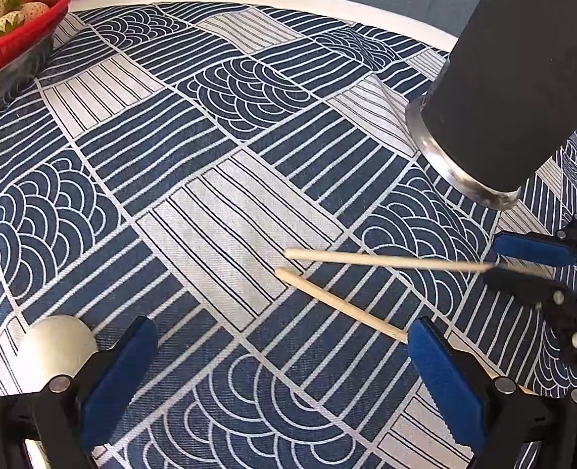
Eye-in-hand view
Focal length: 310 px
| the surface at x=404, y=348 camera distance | 13 cm |
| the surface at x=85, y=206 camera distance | 13 cm |
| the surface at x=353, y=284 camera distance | 14 cm |
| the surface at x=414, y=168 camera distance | 18 cm |
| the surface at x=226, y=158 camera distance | 16 cm |
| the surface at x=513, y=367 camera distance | 14 cm |
